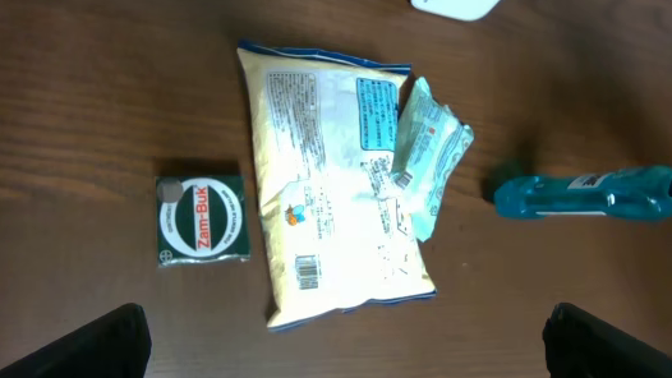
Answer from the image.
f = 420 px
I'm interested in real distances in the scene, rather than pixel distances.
Between the spot at pixel (587, 74) and the spot at pixel (99, 68), the distance is 51.0 centimeters.
Out of the spot at pixel (587, 74) and the spot at pixel (128, 139), closest to the camera is the spot at pixel (128, 139).
The camera sees the spot at pixel (272, 331) at a depth of 32.3 centimeters.
From the viewpoint of this photo, the spot at pixel (185, 268) is 31.0 centimeters away.
